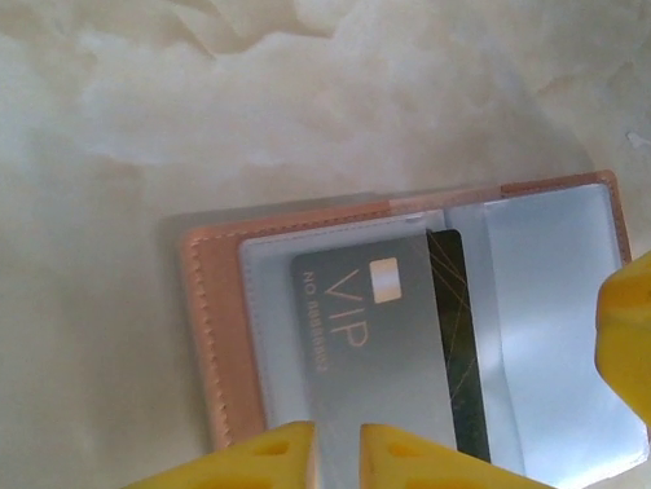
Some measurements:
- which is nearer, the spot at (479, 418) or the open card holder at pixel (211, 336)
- The open card holder at pixel (211, 336)
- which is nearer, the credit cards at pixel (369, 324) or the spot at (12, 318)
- The spot at (12, 318)
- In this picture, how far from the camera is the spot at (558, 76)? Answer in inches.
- About 7.1 inches
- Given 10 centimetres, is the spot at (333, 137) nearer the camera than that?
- No
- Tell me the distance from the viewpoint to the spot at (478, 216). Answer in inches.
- About 6.0 inches
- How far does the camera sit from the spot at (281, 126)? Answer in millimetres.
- About 134 millimetres
